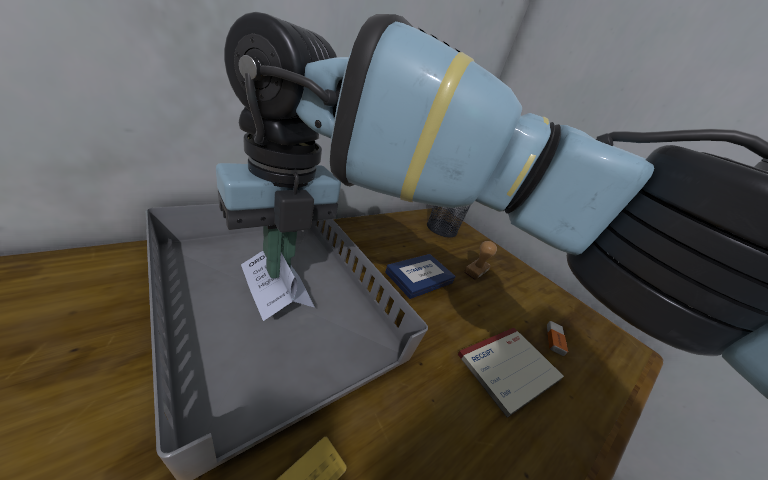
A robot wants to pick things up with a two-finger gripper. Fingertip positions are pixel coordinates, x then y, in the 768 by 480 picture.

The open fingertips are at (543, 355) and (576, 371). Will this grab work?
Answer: No

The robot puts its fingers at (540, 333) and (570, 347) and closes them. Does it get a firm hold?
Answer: Yes

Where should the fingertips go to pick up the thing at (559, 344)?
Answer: [[541, 332], [568, 345]]

